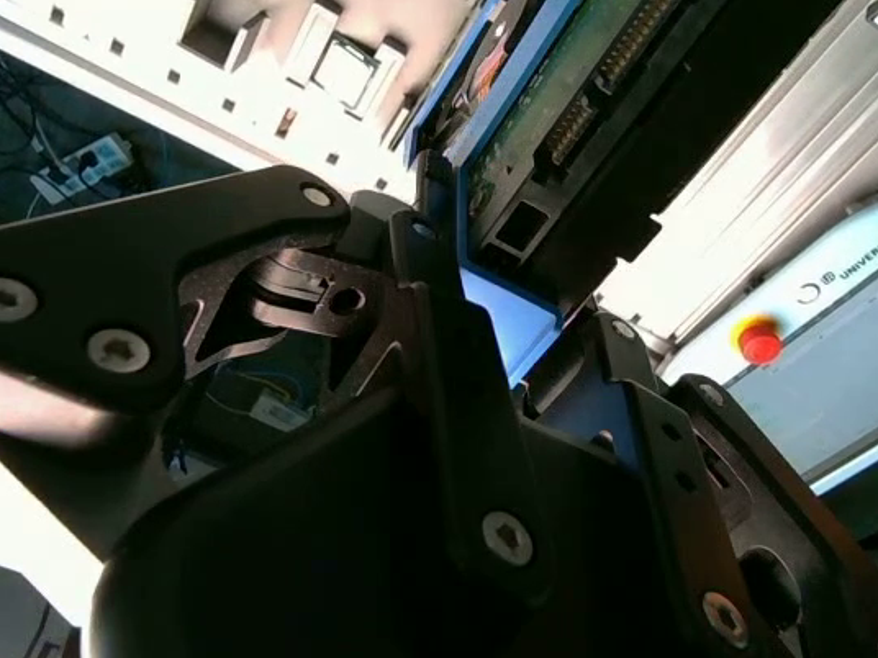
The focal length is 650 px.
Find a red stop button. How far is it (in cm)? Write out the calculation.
Pixel: (760, 344)
Opposite edges: (752, 325), (768, 362)
Span in pixels = √((768 − 752)² + (362 − 325)²) = 40 px
True span ≈ 3.1 cm
Distance from the camera = focal length × true span ÷ span in pixels = 650 × 3.1 ÷ 40 = 50.4 cm
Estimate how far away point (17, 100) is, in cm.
128.3
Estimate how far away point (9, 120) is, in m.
1.305
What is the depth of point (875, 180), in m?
0.464
